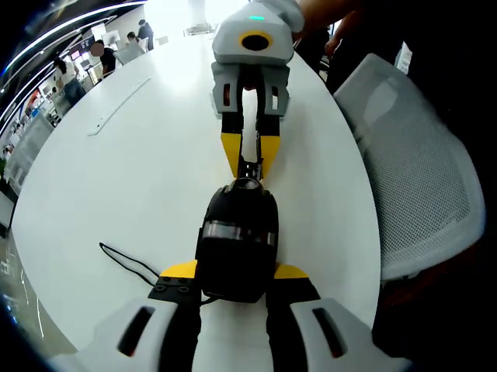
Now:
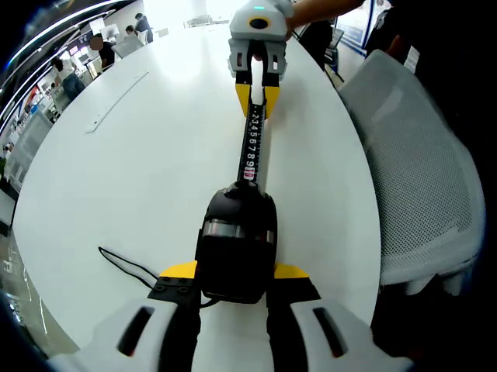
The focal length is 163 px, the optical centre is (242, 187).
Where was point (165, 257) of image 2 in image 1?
[166, 254]
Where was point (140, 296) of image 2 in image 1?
[141, 295]
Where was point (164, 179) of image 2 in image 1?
[166, 179]
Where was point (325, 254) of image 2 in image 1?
[324, 249]
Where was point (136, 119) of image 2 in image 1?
[138, 124]
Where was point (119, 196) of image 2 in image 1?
[122, 196]
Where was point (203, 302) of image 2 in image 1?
[203, 300]
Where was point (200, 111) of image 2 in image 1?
[200, 116]
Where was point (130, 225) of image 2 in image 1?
[132, 224]
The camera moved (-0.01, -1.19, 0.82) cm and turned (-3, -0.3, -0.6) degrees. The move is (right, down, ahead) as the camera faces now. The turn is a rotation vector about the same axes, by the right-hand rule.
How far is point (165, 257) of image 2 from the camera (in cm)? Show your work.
In image 1: (166, 254)
Lens distortion: too large to triangulate
Depth by eye ≈ 15.1 cm
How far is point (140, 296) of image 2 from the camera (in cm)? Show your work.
In image 1: (141, 295)
Lens distortion: too large to triangulate
Depth by eye ≈ 12.7 cm
